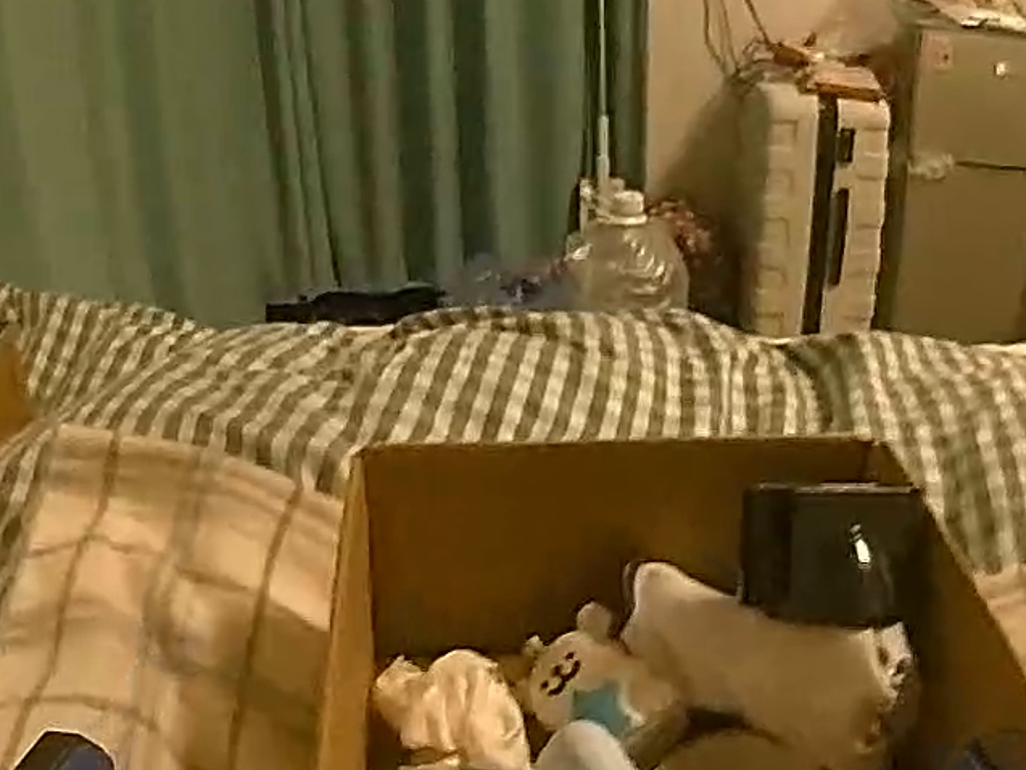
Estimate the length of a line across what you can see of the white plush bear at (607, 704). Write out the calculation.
Physical size: about 6.1 cm
Endpoints: (550, 643), (658, 759)
Apparent size = sqrt((658 - 550)^2 + (759 - 643)^2) = 158 px
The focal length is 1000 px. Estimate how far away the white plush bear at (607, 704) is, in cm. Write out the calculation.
Depth = focal length * physical size / apparent size = 1000 * 6.1 / 158 = 38.6 cm
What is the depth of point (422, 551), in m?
0.399
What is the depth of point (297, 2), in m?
2.141
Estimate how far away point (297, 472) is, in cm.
46.8
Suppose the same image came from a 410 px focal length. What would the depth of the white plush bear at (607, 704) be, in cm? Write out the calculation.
Depth = focal length * physical size / apparent size = 410 * 6.1 / 158 = 15.8 cm
